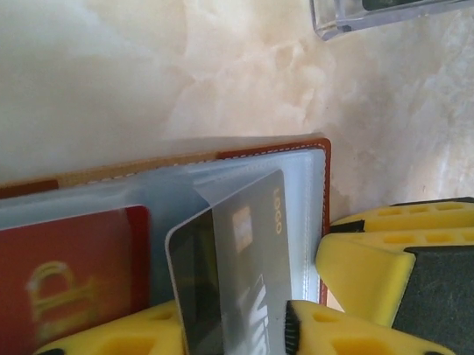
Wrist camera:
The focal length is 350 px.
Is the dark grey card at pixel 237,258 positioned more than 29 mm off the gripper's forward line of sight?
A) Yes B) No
B

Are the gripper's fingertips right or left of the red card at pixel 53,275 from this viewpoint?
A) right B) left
A

